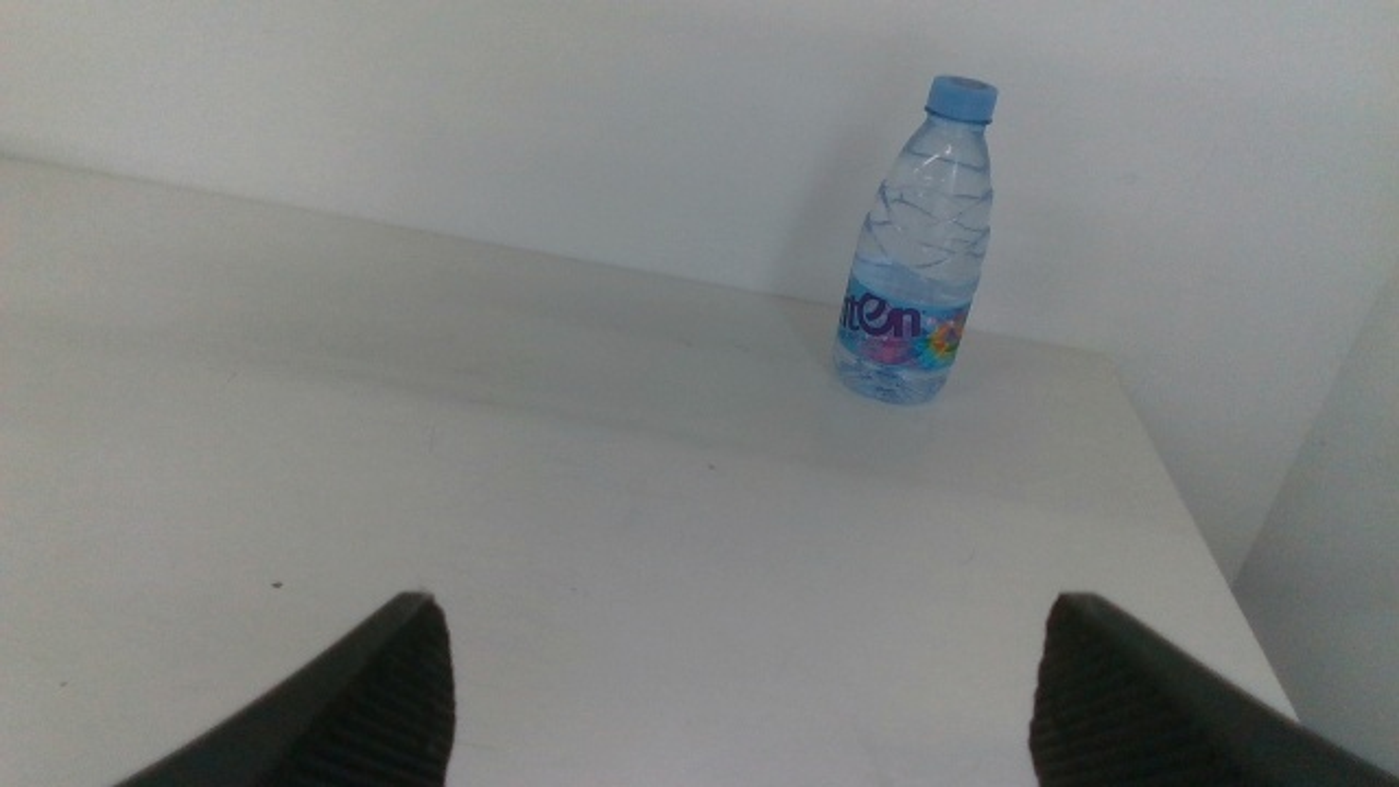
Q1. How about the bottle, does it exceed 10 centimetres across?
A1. no

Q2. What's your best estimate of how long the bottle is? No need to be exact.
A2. 17 centimetres

